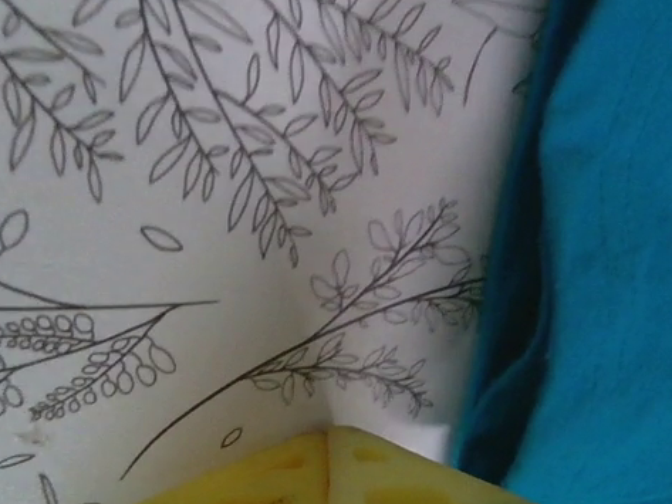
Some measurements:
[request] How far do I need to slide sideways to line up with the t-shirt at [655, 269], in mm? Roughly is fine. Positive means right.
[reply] 59
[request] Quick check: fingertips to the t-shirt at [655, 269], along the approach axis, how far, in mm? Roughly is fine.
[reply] 19
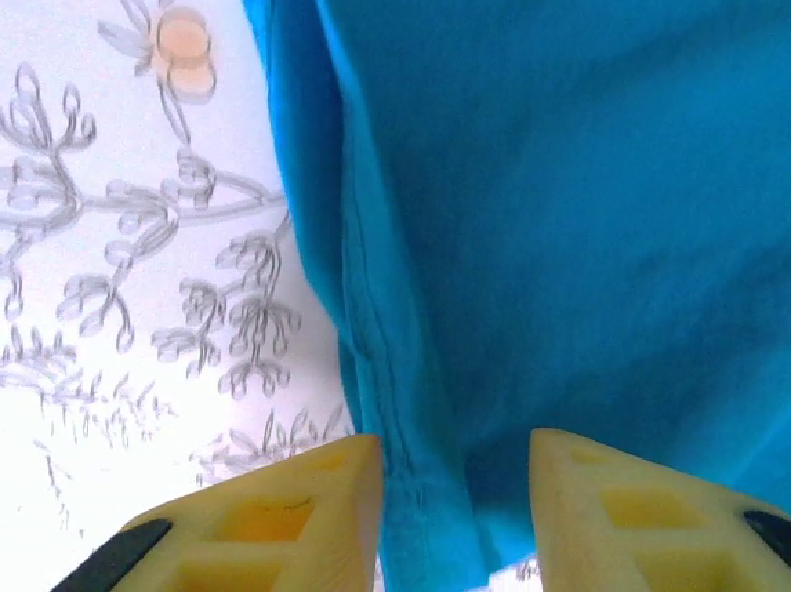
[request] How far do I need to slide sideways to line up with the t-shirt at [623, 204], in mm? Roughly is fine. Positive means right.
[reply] 37
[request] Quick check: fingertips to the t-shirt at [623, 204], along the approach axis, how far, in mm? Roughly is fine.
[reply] 44
